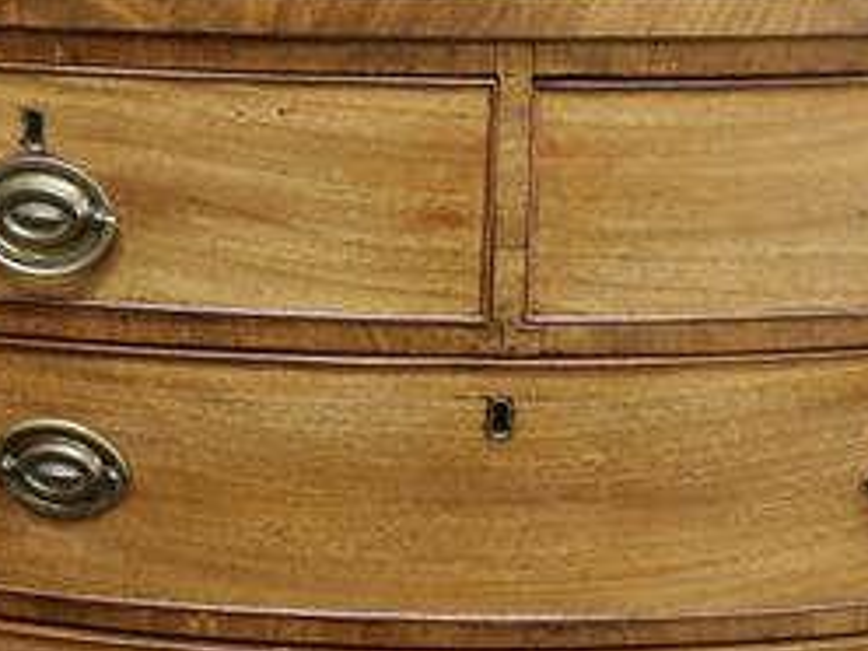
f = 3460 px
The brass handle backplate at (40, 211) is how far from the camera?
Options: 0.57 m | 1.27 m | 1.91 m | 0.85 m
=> 1.91 m
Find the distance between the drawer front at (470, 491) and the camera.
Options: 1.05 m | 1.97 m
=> 1.97 m
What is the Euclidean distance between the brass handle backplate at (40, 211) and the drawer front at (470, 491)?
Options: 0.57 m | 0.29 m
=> 0.29 m
